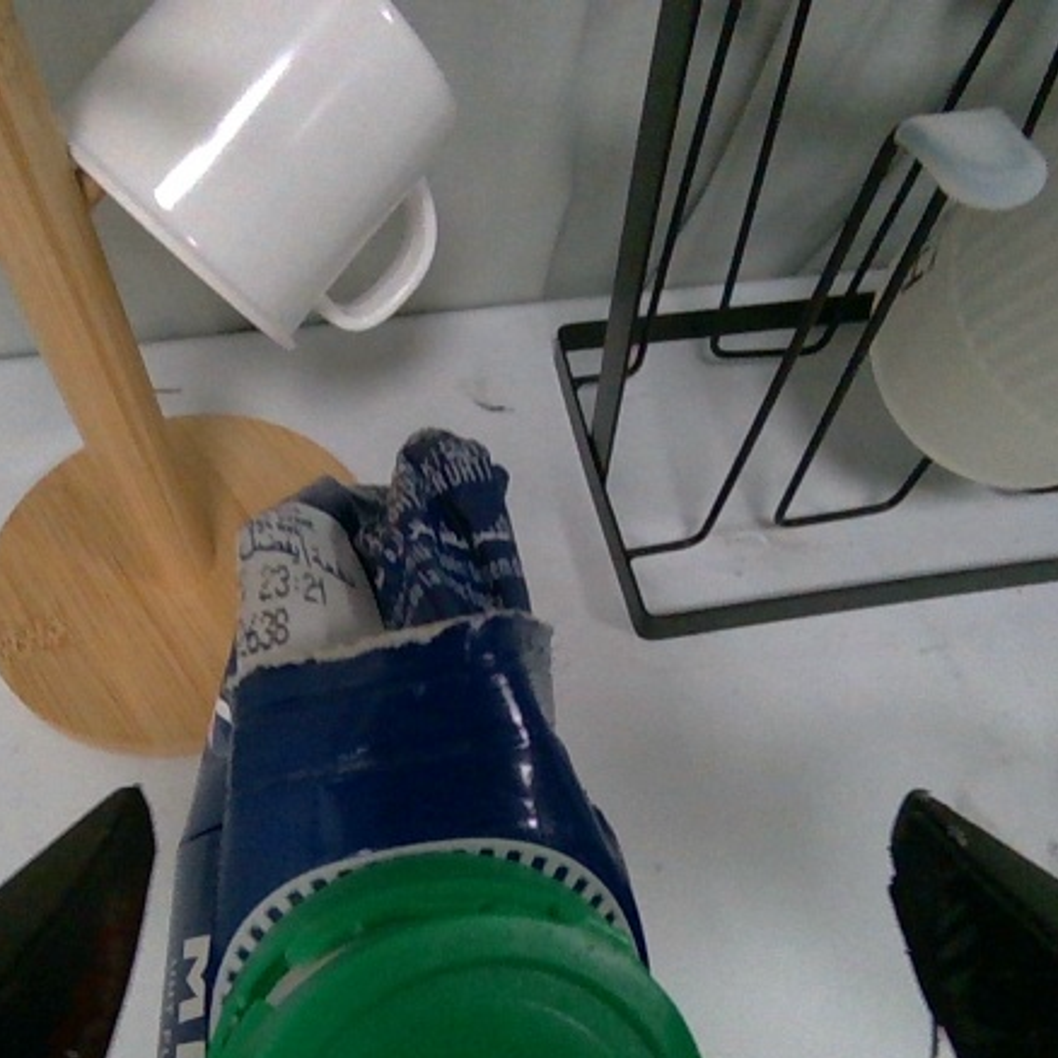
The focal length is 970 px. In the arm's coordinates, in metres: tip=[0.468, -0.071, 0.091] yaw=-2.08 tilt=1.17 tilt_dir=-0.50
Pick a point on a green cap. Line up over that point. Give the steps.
Green cap: pixel (450, 1030)
Where the gripper would land: (499, 797)
Error right in the picture: about -0.006 m
Error up in the picture: about -0.032 m
Picture right, in the arm's axes = (cos(yaw), sin(yaw)) = (cos(-2.08), sin(-2.08)) = (-0.487, -0.873)
Picture up, in the arm's axes = (-sin(yaw), cos(yaw)) = (0.873, -0.487)
Move = error right * picture right + error up * picture up = -0.006 * (-0.487, -0.873) + (-0.032) * (0.873, -0.487) = (-0.025, 0.021) m
Target = tip + move = (0.468, -0.071) + (-0.025, 0.021) = (0.443, -0.050) m
Distance to move = sqrt((-0.025)^2 + 0.021^2) = 0.033 m
Already lined up (within 0.02 m)? 0.033 >= 0.02, so no
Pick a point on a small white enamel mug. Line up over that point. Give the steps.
Small white enamel mug: pixel (276, 150)
Where the gripper would land: (499, 797)
Error right in the picture: about -0.038 m
Error up in the picture: about 0.144 m
Picture right, in the arm's axes = (cos(yaw), sin(yaw)) = (cos(-2.08), sin(-2.08)) = (-0.487, -0.873)
Picture up, in the arm's axes = (-sin(yaw), cos(yaw)) = (0.873, -0.487)
Move = error right * picture right + error up * picture up = -0.038 * (-0.487, -0.873) + 0.144 * (0.873, -0.487) = (0.144, -0.037) m
Target = tip + move = (0.468, -0.071) + (0.144, -0.037) = (0.612, -0.108) m
Distance to move = sqrt(0.144^2 + (-0.037)^2) = 0.149 m
Already lined up (within 0.02 m)? 0.149 >= 0.02, so no
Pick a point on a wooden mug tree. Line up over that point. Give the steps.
Wooden mug tree: pixel (88, 356)
Where the gripper would land: (499, 797)
Error right in the picture: about -0.084 m
Error up in the picture: about 0.130 m
Picture right, in the arm's axes = (cos(yaw), sin(yaw)) = (cos(-2.08), sin(-2.08)) = (-0.487, -0.873)
Picture up, in the arm's axes = (-sin(yaw), cos(yaw)) = (0.873, -0.487)
Move = error right * picture right + error up * picture up = -0.084 * (-0.487, -0.873) + 0.130 * (0.873, -0.487) = (0.154, 0.010) m
Target = tip + move = (0.468, -0.071) + (0.154, 0.010) = (0.622, -0.061) m
Distance to move = sqrt(0.154^2 + 0.010^2) = 0.154 m
Already lined up (within 0.02 m)? 0.154 >= 0.02, so no
